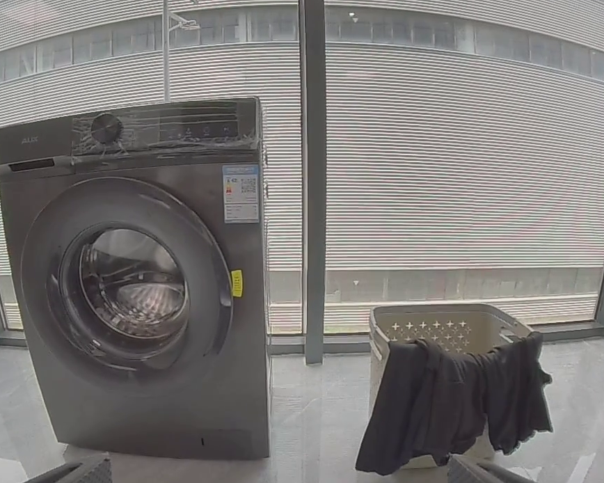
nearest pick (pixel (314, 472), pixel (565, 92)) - pixel (314, 472)
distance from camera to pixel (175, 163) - 643 mm
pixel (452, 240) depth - 1412 mm
